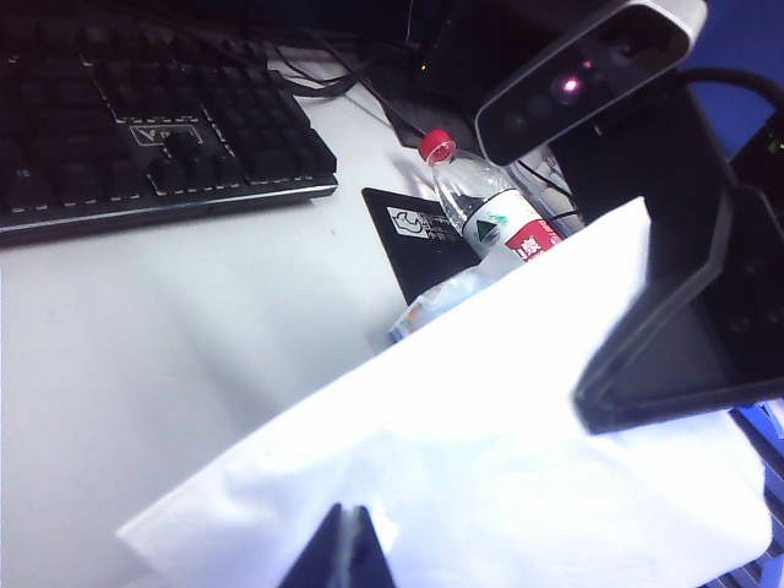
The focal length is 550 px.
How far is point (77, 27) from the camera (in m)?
0.34
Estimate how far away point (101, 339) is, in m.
0.28
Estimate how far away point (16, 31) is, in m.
0.32
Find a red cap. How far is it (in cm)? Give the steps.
Location: (436, 146)
Edge pixels: (423, 159), (448, 134)
Size in the image = sqrt((448 - 423)^2 + (159 - 134)^2) = 35 px
Physical size: about 3.0 cm
Distance = focal length * physical size / size in the image = 550 * 3.0 / 35 = 47.1 cm
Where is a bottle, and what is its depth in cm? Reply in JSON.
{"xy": [485, 207], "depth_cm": 46.8}
